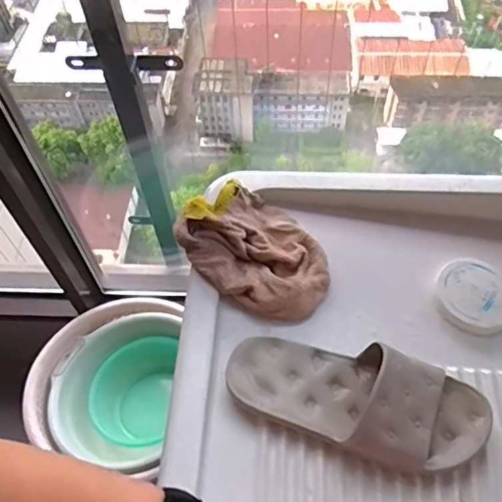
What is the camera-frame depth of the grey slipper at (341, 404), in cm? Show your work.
Edges: (236, 345), (481, 447)
Physical size across the line of sight ≈ 26.4 cm
Size in the image = sqrt((481 - 236)^2 + (447 - 345)^2) = 265 px
Focal length ≈ 520 px
Depth = focal length * physical size / size in the image = 520 * 26.4 / 265 = 51.8 cm
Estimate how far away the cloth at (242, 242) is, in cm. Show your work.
Edges: (184, 207), (322, 299)
Physical size across the line of sight ≈ 20.6 cm
Size in the image = sqrt((322 - 184)^2 + (299 - 207)^2) = 166 px
Depth = focal length * physical size / size in the image = 520 * 20.6 / 166 = 64.5 cm
